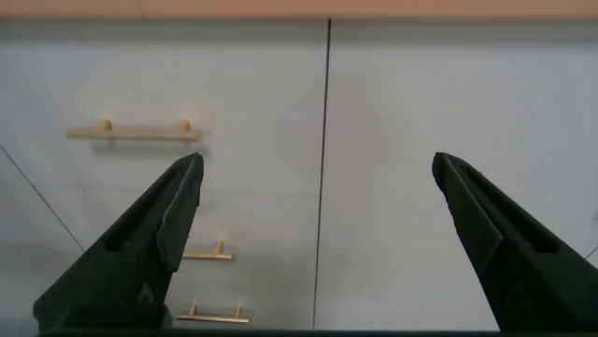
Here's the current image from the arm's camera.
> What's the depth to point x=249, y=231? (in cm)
49.3 cm
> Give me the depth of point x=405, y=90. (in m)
0.314 m
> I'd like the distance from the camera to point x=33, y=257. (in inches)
23.3 in
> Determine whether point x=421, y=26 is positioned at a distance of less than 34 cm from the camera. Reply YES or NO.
YES
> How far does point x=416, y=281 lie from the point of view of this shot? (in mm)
601 mm
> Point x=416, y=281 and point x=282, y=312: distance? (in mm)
309 mm
